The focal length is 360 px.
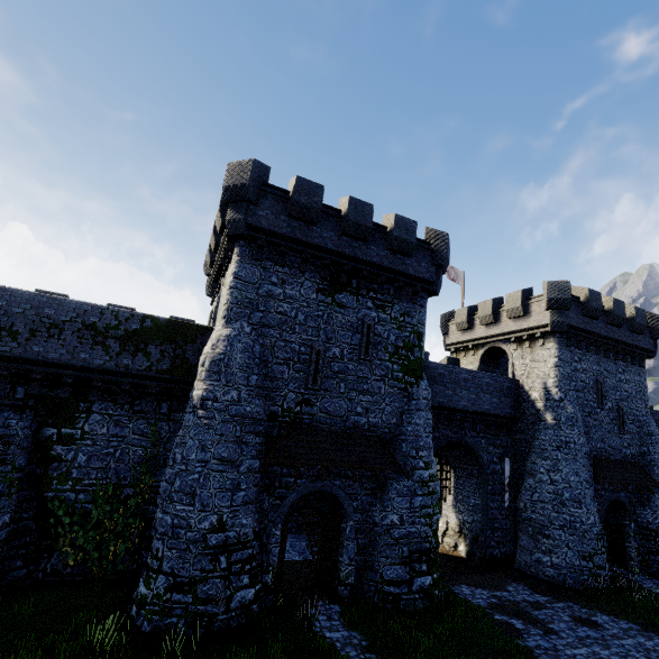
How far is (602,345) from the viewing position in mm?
23254

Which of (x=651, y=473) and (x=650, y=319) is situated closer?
(x=651, y=473)

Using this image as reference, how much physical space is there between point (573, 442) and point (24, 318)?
2743cm

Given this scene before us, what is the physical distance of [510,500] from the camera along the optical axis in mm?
22587

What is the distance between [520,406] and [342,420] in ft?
47.8

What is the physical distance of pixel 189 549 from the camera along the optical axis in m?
11.7

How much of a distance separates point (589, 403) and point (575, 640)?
44.9 ft

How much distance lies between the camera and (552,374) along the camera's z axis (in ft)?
71.9

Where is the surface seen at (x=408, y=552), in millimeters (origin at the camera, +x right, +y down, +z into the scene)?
(3322, 9350, 14923)

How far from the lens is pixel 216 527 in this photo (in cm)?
1202

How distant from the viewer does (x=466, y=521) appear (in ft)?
74.5

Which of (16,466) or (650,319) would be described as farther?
(650,319)

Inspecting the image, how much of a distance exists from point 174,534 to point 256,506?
2.80 metres

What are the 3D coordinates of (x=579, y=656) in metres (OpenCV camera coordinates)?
(8.64, 11.23, 12.03)

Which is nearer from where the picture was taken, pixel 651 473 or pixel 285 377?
pixel 285 377

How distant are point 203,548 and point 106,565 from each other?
17.5 feet

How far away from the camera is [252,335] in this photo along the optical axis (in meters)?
14.6

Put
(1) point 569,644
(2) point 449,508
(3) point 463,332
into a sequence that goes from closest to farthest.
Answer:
(1) point 569,644 → (2) point 449,508 → (3) point 463,332

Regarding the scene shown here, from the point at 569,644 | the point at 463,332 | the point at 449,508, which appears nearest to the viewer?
the point at 569,644

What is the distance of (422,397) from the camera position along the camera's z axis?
17.3m

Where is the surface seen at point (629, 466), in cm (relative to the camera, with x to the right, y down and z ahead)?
(1907, 867, 2213)

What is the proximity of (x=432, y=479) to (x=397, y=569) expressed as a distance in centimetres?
392

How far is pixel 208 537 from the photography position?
1185cm
